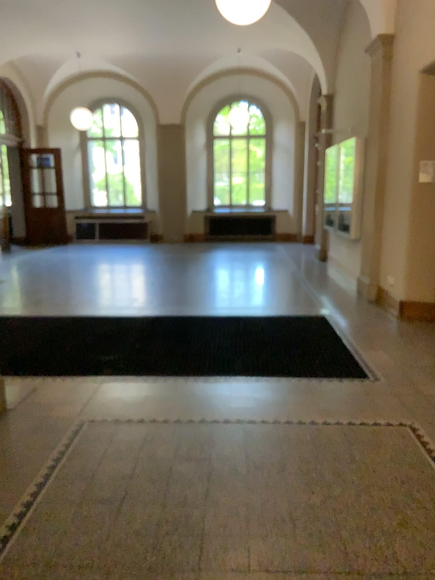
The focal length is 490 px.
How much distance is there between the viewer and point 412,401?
342 centimetres

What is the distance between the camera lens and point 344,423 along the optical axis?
10.2 feet

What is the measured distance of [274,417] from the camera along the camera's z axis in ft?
10.5

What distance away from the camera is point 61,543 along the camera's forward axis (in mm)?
2076

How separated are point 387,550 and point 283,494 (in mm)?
540

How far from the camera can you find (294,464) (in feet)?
8.71

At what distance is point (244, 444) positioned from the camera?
287 centimetres

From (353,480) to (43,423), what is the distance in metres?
1.92

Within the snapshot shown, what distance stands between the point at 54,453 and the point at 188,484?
0.84 metres

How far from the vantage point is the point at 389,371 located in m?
3.96

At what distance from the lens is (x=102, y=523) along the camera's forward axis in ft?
7.23

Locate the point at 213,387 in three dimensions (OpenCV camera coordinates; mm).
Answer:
(-27, 777, 3684)

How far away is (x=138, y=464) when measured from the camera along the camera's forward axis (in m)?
2.67

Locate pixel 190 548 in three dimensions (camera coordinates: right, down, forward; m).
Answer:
(-0.11, 1.10, 2.05)

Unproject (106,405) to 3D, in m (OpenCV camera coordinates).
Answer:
(-0.76, 0.84, 3.40)
